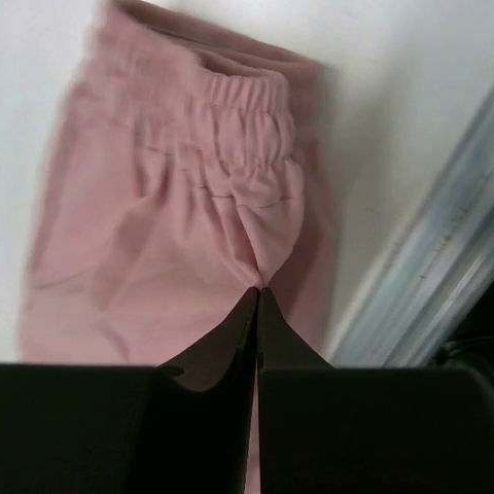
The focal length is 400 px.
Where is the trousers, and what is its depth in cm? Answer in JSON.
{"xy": [173, 226], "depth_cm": 21.8}
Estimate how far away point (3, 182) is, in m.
0.290
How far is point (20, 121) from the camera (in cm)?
26.6
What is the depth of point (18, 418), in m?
0.031
